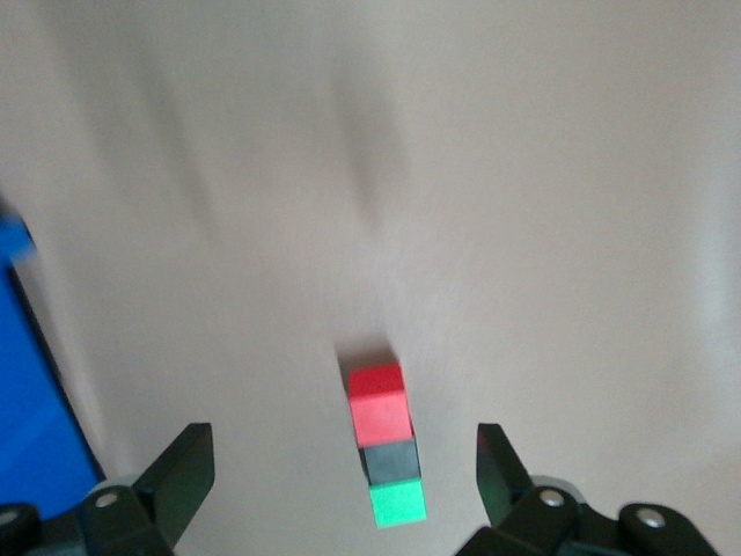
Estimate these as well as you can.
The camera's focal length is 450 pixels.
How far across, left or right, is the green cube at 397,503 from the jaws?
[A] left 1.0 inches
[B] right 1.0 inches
B

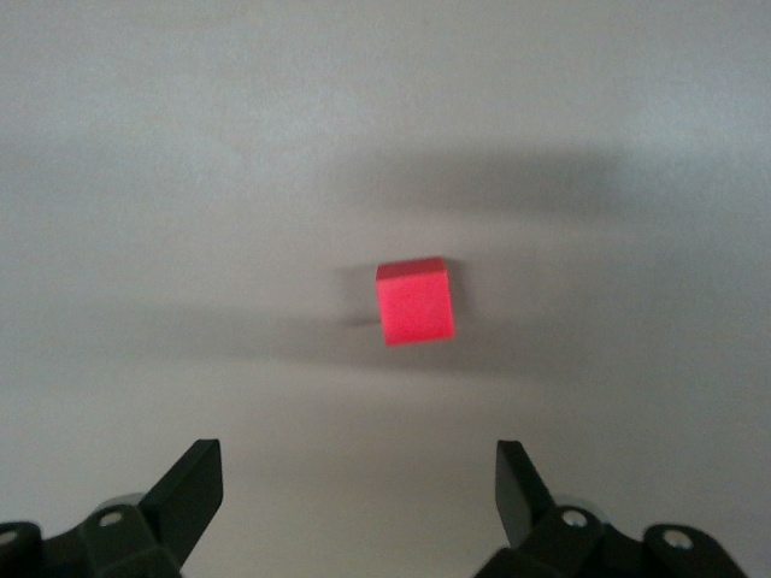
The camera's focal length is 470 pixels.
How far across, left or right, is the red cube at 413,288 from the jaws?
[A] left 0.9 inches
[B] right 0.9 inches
B

